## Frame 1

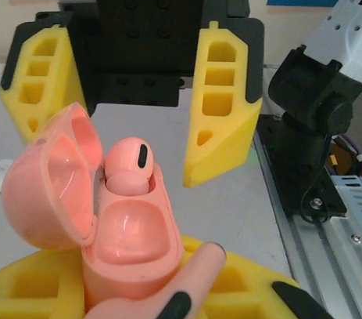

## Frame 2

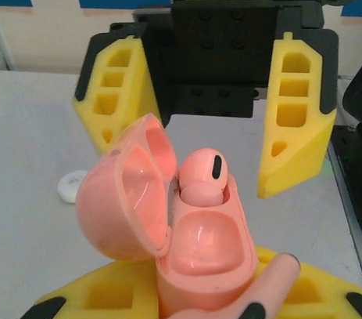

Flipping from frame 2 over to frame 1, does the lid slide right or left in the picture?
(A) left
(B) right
A
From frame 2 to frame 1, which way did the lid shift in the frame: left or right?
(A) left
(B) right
A
